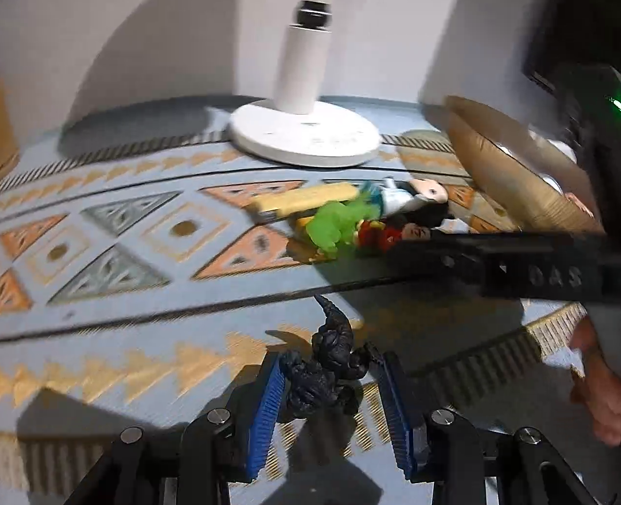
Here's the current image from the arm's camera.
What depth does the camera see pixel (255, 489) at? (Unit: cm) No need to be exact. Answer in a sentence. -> The camera's distance to pixel (255, 489) comes out to 9 centimeters.
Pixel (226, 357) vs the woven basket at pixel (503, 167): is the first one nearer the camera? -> Yes
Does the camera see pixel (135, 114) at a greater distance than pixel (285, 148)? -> Yes
